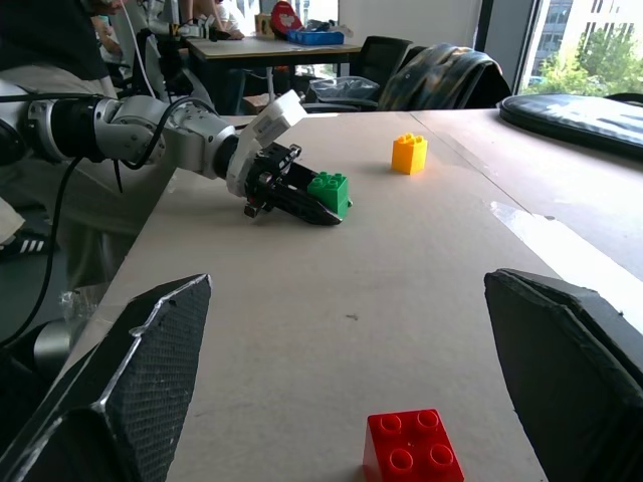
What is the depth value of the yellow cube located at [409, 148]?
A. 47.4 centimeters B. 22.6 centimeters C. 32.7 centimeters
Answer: A.
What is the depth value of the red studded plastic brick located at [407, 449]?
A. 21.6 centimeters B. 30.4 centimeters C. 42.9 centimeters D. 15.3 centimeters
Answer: D.
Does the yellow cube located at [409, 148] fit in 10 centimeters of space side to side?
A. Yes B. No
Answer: A.
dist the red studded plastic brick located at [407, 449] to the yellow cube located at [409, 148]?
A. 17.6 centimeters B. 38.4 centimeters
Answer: B.
